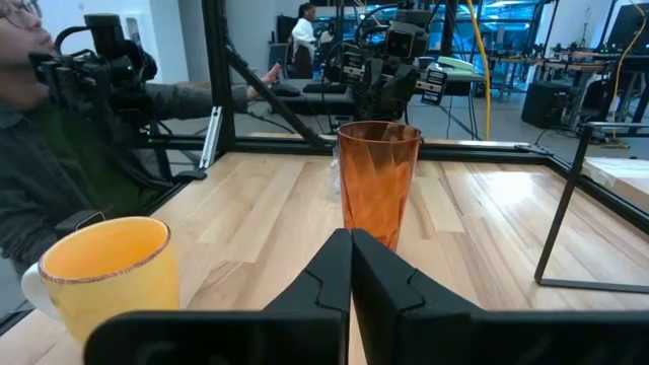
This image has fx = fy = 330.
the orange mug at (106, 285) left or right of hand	left
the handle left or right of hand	left
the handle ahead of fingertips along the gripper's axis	10.9 cm
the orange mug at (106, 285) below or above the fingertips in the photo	below
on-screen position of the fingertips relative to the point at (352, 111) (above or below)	below
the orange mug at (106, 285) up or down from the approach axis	down
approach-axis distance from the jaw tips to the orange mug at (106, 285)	7.9 cm
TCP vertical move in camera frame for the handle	down
